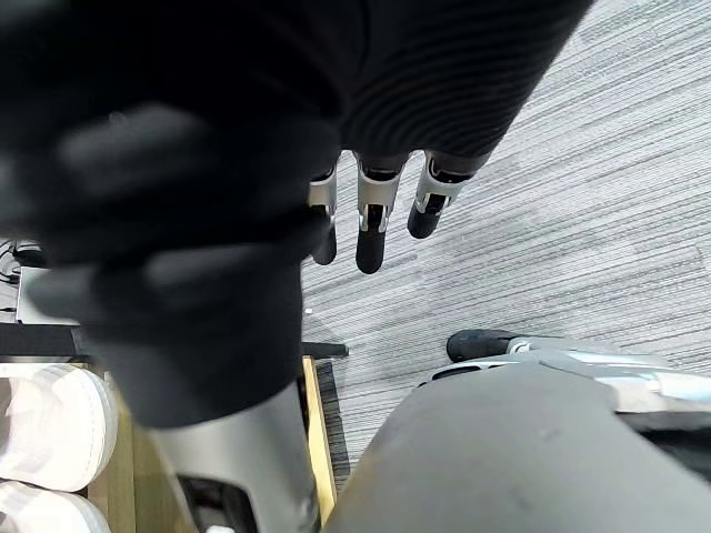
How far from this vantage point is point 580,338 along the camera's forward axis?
18.64 inches

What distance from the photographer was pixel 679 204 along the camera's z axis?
0.45m

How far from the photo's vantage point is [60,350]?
25.8 cm

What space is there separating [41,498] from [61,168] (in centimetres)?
31.7

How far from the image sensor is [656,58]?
479 mm

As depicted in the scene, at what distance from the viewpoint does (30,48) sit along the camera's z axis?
32mm

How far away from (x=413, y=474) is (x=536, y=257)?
0.53m

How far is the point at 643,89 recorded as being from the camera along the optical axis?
0.48 meters

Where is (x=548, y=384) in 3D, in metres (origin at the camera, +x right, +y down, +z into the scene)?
(0.061, 0.031, 0.100)

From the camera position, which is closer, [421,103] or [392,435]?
[421,103]

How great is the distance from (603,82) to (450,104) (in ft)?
2.10

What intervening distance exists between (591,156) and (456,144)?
55.9 centimetres

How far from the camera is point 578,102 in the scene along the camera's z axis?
1.709 ft

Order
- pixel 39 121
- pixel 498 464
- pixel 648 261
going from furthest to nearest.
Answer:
1. pixel 648 261
2. pixel 498 464
3. pixel 39 121

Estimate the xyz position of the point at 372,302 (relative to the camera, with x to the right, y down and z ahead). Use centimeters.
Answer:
(5.3, 4.0, 62.5)

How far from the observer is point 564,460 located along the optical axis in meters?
0.07

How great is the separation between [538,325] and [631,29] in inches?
19.07

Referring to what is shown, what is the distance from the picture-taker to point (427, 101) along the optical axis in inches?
2.68

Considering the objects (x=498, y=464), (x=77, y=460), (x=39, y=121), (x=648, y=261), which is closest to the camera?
(x=39, y=121)

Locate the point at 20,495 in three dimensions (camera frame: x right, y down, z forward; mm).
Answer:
(-242, 161, 243)

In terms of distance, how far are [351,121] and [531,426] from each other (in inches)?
3.22

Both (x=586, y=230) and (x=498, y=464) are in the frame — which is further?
(x=586, y=230)
